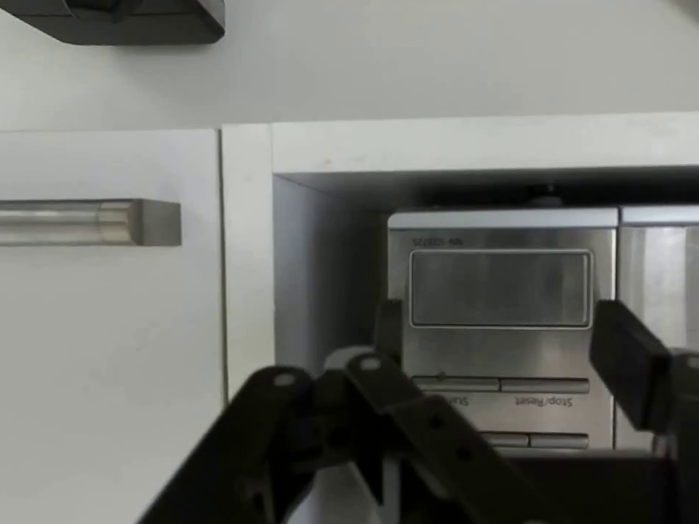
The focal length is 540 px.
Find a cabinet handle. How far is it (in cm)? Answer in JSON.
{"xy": [50, 223], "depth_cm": 17.3}
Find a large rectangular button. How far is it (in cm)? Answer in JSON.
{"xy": [500, 289], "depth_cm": 20.5}
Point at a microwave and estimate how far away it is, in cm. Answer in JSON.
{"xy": [503, 345], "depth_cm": 20.5}
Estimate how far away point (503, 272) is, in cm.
20.4
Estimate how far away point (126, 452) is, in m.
0.211
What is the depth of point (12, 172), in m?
0.203
